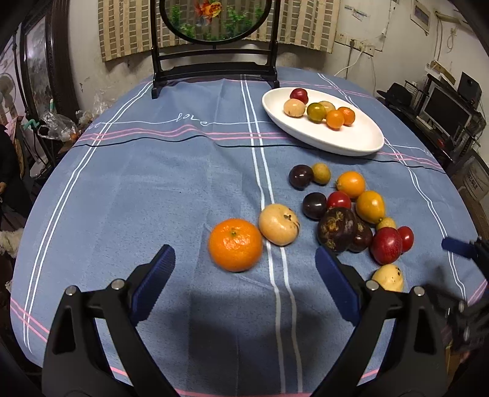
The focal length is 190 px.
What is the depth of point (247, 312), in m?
0.131
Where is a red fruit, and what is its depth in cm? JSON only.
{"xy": [386, 248], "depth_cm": 14.3}
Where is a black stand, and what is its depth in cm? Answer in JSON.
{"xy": [267, 71], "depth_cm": 47.5}
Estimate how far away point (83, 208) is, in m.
0.183
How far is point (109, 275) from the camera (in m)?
0.138
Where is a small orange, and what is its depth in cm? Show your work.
Position in the image: (235, 242)
Edge pixels: (208, 245), (262, 245)
Size in pixels = 262 − 208 = 54 px
Actual size ≈ 4.4 cm
Depth = focal length × actual size / size in pixels = 190 × 4.4 / 54 = 15.5 cm
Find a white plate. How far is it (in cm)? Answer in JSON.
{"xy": [362, 138], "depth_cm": 31.4}
